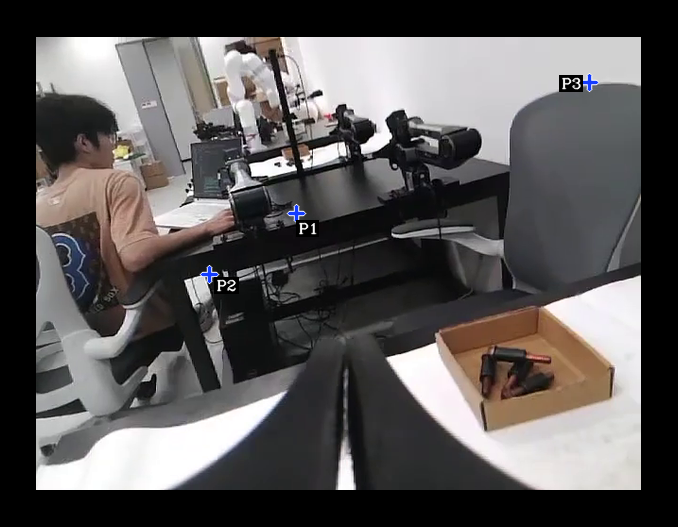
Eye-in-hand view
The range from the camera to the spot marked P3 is 3.7 feet.
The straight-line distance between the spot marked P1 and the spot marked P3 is 3.0 feet.
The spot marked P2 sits 4.6 feet from the camera.
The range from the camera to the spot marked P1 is 5.1 feet.
